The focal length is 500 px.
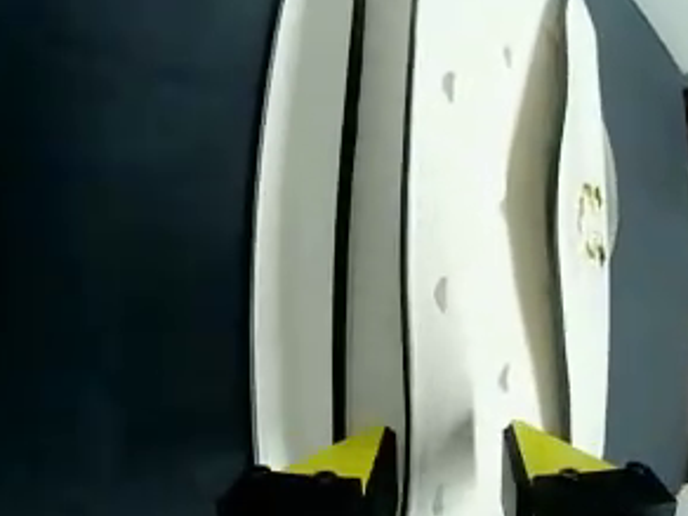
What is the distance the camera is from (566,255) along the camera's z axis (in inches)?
5.34

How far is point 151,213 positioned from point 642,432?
429 millimetres

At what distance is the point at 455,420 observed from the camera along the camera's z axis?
107 millimetres

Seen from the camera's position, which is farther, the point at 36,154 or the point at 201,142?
the point at 201,142

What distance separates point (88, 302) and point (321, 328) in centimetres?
6.4

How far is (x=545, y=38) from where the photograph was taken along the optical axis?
14.8 cm

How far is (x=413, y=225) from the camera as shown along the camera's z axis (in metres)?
0.097

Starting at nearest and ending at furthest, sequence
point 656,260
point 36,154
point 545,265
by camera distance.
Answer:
point 36,154, point 545,265, point 656,260

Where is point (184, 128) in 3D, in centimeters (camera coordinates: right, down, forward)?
(-4.3, -3.3, 12.4)

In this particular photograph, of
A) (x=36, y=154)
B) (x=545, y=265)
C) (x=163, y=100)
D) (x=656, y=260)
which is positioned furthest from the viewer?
(x=656, y=260)

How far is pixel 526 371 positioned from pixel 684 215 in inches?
19.96

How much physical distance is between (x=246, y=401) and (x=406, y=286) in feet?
0.213

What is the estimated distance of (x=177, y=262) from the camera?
12.3cm

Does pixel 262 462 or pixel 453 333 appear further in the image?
pixel 262 462

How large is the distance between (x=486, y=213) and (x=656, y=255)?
1.229ft

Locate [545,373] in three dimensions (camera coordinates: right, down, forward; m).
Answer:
(0.059, 0.036, 0.138)

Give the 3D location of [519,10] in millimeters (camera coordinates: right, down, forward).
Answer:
(52, -78, 135)

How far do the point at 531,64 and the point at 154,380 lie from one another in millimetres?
141

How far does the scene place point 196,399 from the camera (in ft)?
0.406

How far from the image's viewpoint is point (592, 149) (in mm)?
156

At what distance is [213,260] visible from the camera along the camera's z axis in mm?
129

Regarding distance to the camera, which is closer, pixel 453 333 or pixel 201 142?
pixel 453 333

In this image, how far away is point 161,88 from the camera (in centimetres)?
11.9
